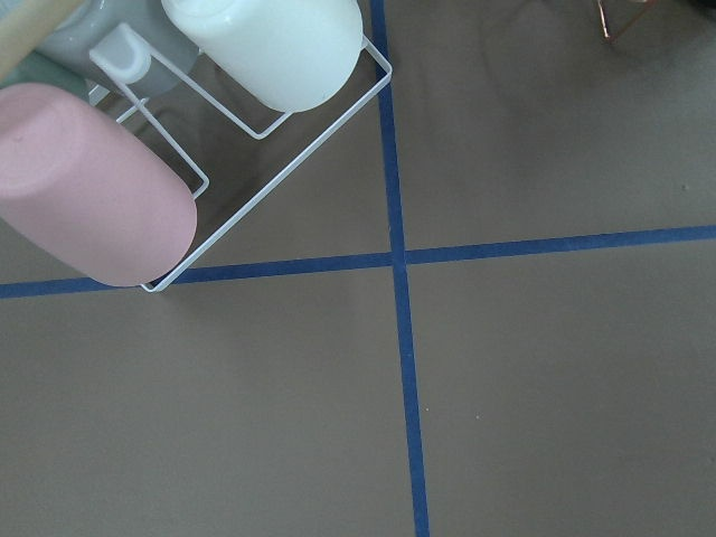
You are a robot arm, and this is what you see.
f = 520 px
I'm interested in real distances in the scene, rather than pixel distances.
How far would I have to move to get from the spot at x=339, y=67 to the spot at x=619, y=348 in a straight line? No need to be exact. Use a full sentence.
Measured in 3D, the distance from the spot at x=339, y=67 to the spot at x=619, y=348 is 0.27 m.
How far would I have to move to get from the spot at x=638, y=79 to the spot at x=517, y=484 in a straight line? No need to be exact. Use a full sentence.
Measured in 3D, the distance from the spot at x=638, y=79 to the spot at x=517, y=484 is 0.30 m.
How far would I have to move to get from the spot at x=163, y=326 to the spot at x=2, y=141 in a straight line? No need to be exact. Use a full sentence.
Measured in 3D, the distance from the spot at x=163, y=326 to the spot at x=2, y=141 is 0.18 m.
How far into the scene is the spot at x=2, y=141, counting from the camera? No need to be exact. Use a full sentence.
Relative to the camera, the spot at x=2, y=141 sits at a depth of 0.21 m.
Need depth of the spot at x=638, y=79 from the camera. No need to be exact. Use a full sentence.
The spot at x=638, y=79 appears at a camera distance of 0.37 m.
The spot at x=141, y=282 is how far from the camera? No need to be exact. Use a full sentence.
The spot at x=141, y=282 appears at a camera distance of 0.29 m.
Out of the spot at x=619, y=348 and the spot at x=339, y=67, which is closer in? Use a full sentence.
Comparing the spot at x=619, y=348 and the spot at x=339, y=67, the smaller distance from the camera belongs to the spot at x=339, y=67.
At what distance from the camera does the spot at x=517, y=484 appear? No need to be exact. Use a full sentence.
Measured from the camera, the spot at x=517, y=484 is 0.36 m away.
